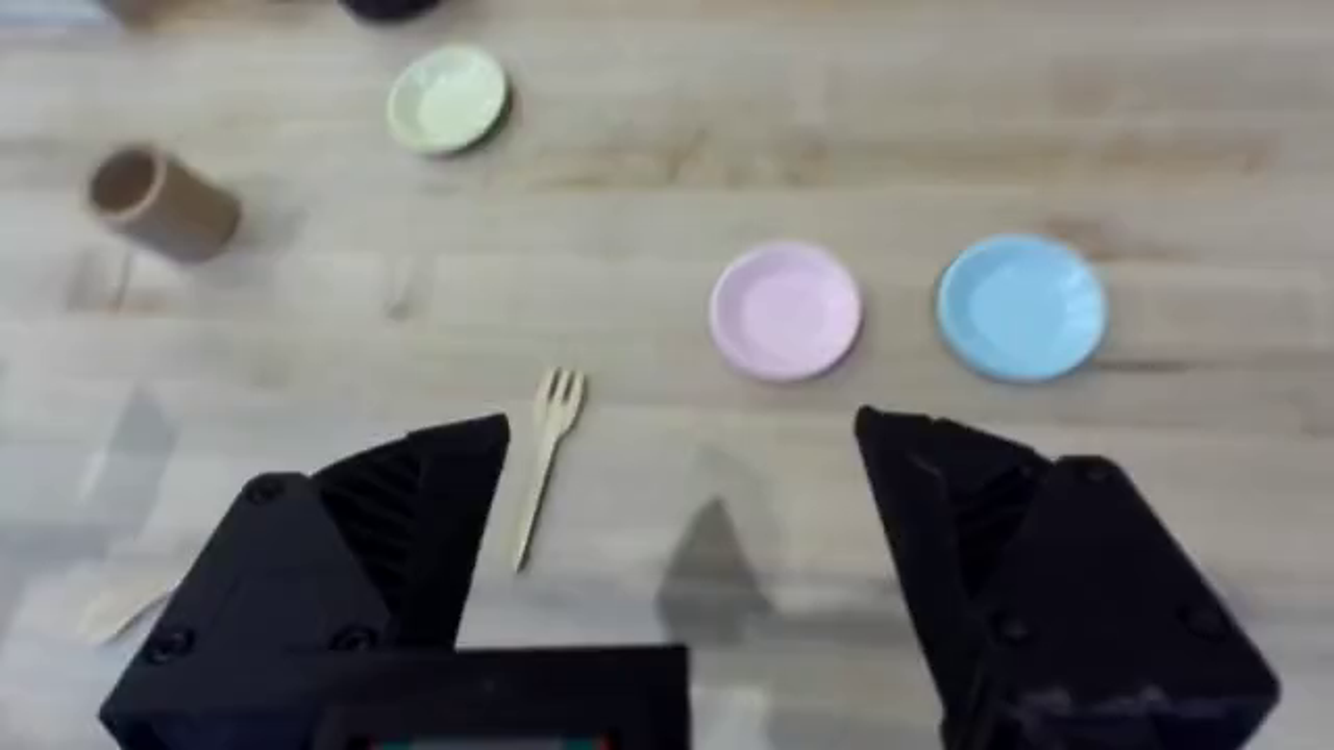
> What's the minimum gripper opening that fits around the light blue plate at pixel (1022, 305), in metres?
0.082 metres.
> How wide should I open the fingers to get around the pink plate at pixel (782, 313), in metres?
0.080 metres.
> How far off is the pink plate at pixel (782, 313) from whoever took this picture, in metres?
0.409 metres.
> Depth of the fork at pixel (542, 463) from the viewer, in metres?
0.413 metres.
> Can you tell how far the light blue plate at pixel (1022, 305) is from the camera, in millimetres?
388 millimetres.
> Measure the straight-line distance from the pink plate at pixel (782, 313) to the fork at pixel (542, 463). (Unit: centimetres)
15.3 centimetres.
